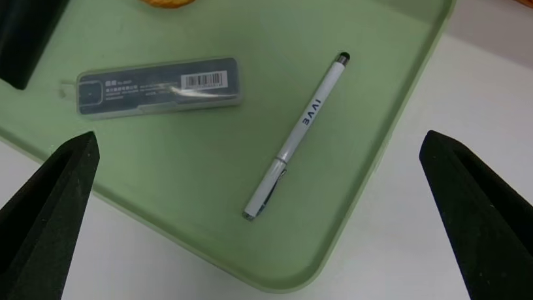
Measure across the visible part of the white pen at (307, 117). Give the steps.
Physical size: about 13.9 cm
Edge pixels: (248, 219), (346, 53)
Size in pixels = sqrt((346 - 248)^2 + (219 - 53)^2) = 193 px
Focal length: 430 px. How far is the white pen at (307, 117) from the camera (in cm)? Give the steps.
Depth = focal length * physical size / size in pixels = 430 * 13.9 / 193 = 31.0 cm
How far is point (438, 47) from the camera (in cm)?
30.7
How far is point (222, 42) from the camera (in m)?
0.33
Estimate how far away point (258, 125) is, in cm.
31.5
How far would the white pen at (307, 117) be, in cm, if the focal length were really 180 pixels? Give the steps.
Depth = focal length * physical size / size in pixels = 180 * 13.9 / 193 = 13.0 cm
